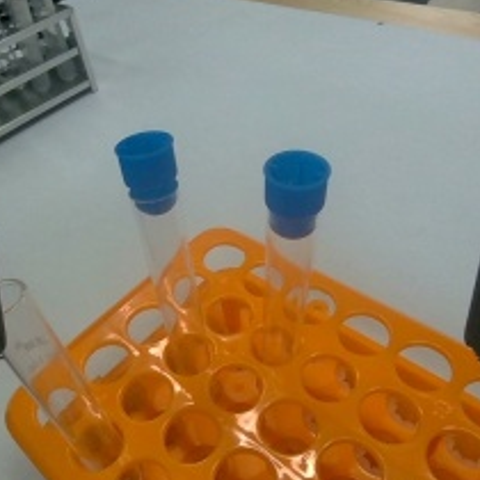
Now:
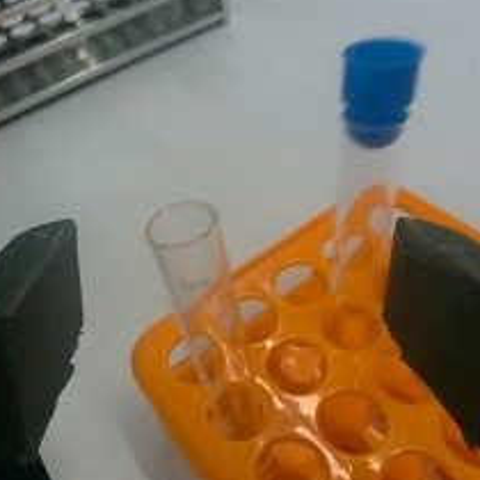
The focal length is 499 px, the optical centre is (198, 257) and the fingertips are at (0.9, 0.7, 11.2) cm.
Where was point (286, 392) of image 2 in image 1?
[140, 421]
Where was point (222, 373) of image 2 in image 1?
[80, 417]
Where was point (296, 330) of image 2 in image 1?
[146, 366]
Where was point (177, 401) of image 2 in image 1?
[46, 449]
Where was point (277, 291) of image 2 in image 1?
[134, 334]
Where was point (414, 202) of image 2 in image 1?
[236, 237]
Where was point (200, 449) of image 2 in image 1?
out of view
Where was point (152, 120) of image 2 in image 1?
[30, 187]
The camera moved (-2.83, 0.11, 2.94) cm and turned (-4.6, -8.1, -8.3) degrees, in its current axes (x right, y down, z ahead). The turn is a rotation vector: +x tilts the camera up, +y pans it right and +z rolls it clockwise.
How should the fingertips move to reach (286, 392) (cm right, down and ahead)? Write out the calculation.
Match in image 1: (140, 421)
Lens distortion: small
With the camera's turn undone = (140, 421) rotated by (4.6, 8.1, 8.3) degrees = (192, 372)
Disparity in x = 192 - 286 = -94 px
Pixels from centre = 192 - 198 = -6 px
Depth = (focal length × move right - pixels from centre × move ahead) / disparity = (499 × (-2.83) - (-6) × 2.94) / (-94) = (-1412.17 - (-17.64)) / (-94) = -1394.53 / (-94) = 14.8 cm
Right of the camera = (x - centre x) × depth / focal length = (286 - 198) × 14.8 / 499 = 2.6 cm
Down from the camera = (y - centre y) × depth / focal length = (392 - 257) × 14.8 / 499 = 4.0 cm
From the fingertips = (right, down, depth) - fingertips = (2.6, 4.0, 14.8) - (0.9, 0.7, 11.2) = (1.7, 3.3, 3.6) cm
Between the fingers? no
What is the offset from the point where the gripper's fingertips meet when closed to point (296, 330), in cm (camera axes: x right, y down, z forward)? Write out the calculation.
Match in image 1: (146, 366)
Lens distortion: small
With the camera's turn undone = (146, 366) rotated by (4.6, 8.1, 8.3) degrees = (205, 321)
Disparity in x = 205 - 296 = -91 px
Pixels from centre = 205 - 198 = 7 px
Depth = (focal length × move right - pixels from centre × move ahead) / disparity = (499 × (-2.83) - 7 × 2.94) / (-91) = (-1412.17 - 20.58) / (-91) = -1432.75 / (-91) = 15.7 cm
Right of the camera = (x - centre x) × depth / focal length = (296 - 198) × 15.7 / 499 = 3.1 cm
Down from the camera = (y - centre y) × depth / focal length = (330 - 257) × 15.7 / 499 = 2.3 cm
From the fingertips = (right, down, depth) - fingertips = (3.1, 2.3, 15.7) - (0.9, 0.7, 11.2) = (2.2, 1.6, 4.5) cm
Between the fingers? no
